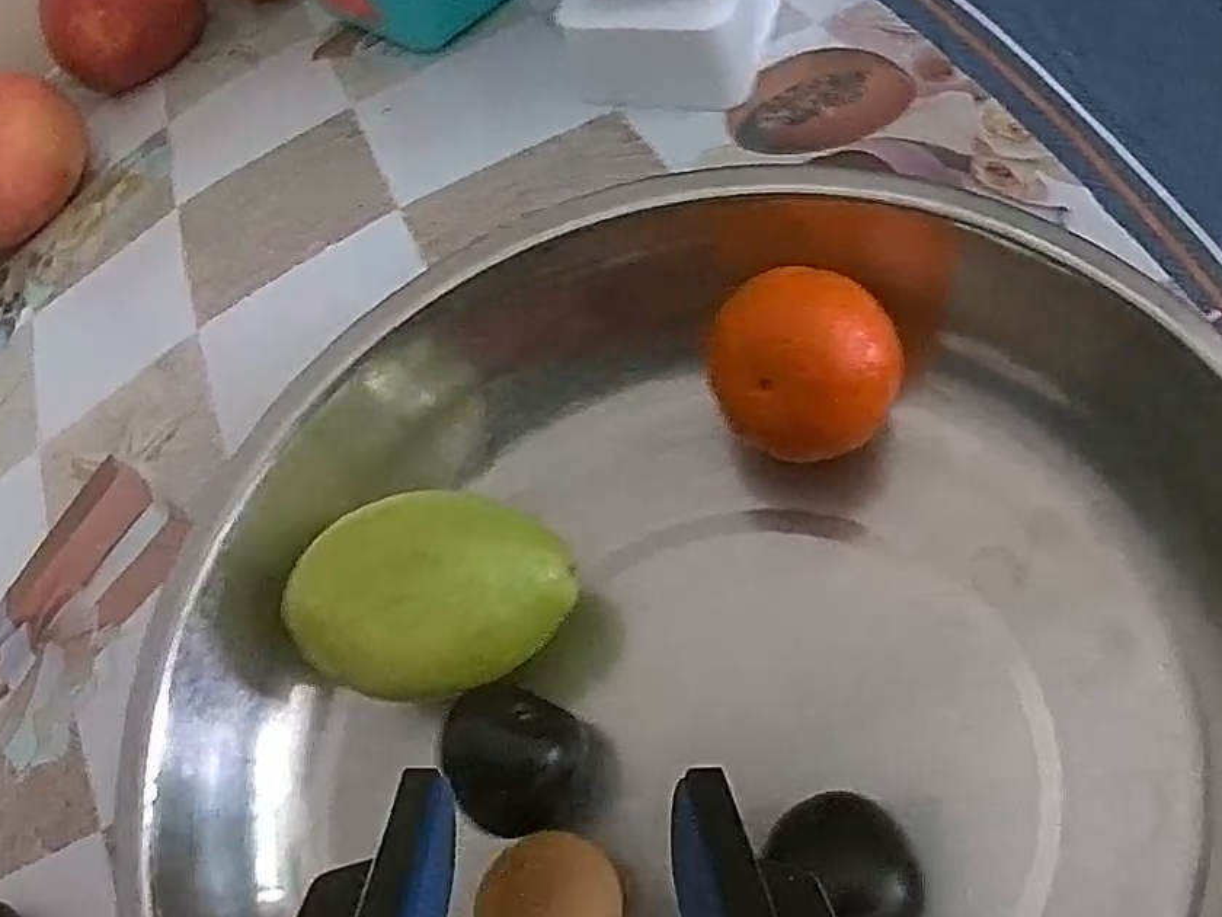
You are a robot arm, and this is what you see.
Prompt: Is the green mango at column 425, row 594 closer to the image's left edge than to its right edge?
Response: yes

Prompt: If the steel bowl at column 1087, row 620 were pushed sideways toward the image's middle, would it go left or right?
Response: left

